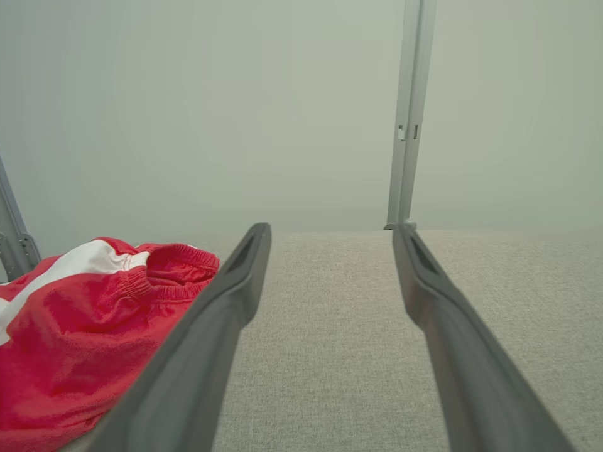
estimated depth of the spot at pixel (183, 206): 82.0 centimeters
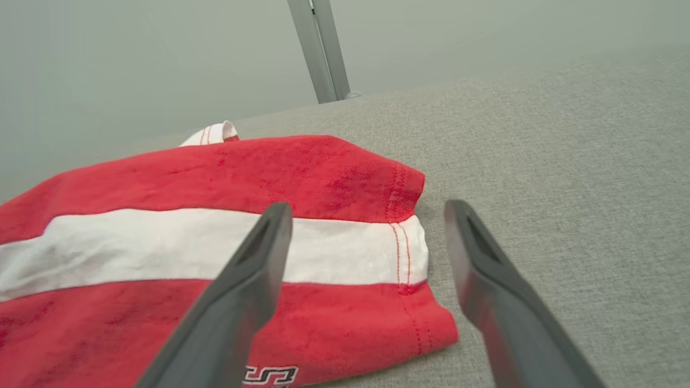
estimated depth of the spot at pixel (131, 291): 17.7 centimeters
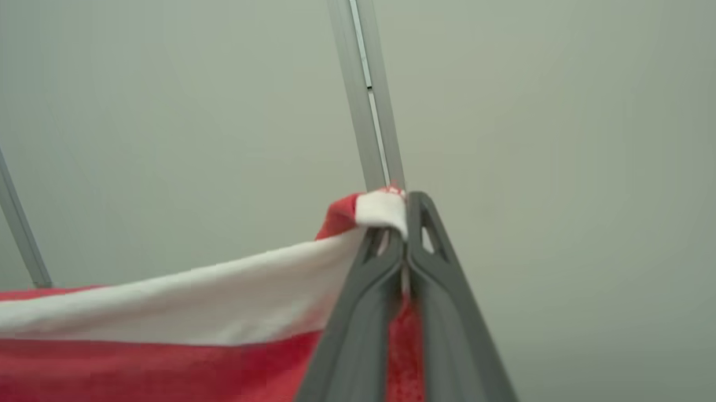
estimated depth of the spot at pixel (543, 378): 59.1 centimeters
